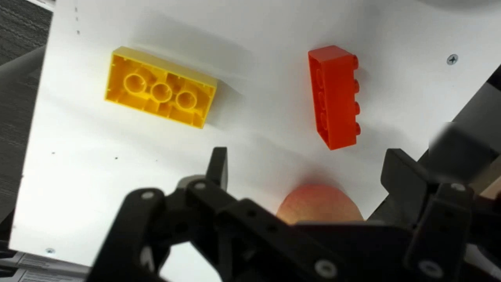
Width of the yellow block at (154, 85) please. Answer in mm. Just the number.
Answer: 35
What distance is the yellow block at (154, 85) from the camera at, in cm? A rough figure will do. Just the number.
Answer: 18
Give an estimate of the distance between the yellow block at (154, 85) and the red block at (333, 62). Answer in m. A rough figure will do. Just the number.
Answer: 0.11
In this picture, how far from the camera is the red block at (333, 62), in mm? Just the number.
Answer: 170
